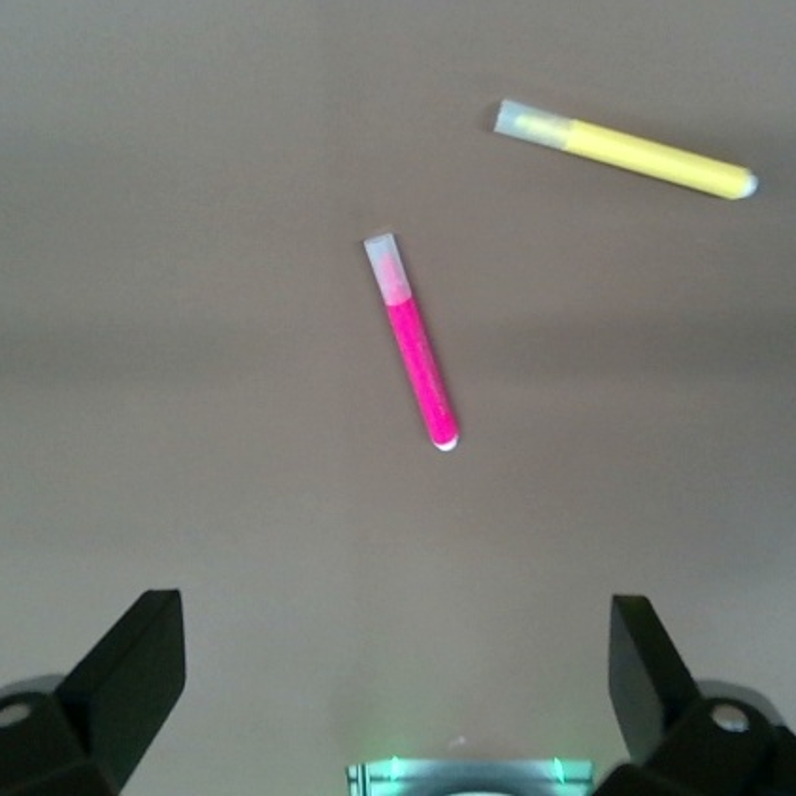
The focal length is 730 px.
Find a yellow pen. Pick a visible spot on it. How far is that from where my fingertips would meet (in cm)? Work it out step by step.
Where the fingertips would meet: at (405, 612), depth ≈ 16.4 cm
Yellow pen: at (530, 125), depth ≈ 35.0 cm
Ahead = object depth - fingertip depth = 35.0 - 16.4 = 18.6 cm
Right of the fingertips ≈ 4.8 cm
Down from the fingertips ≈ -16.6 cm
Straight-line distance = √(ahead² + right² + down²) = √(18.6² + 4.8² + (-16.6)²) = 25.4 cm
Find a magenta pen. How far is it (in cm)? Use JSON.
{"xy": [380, 248], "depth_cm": 38.0}
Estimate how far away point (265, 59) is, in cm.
34.1
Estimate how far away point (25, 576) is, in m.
0.484
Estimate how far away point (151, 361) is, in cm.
41.2
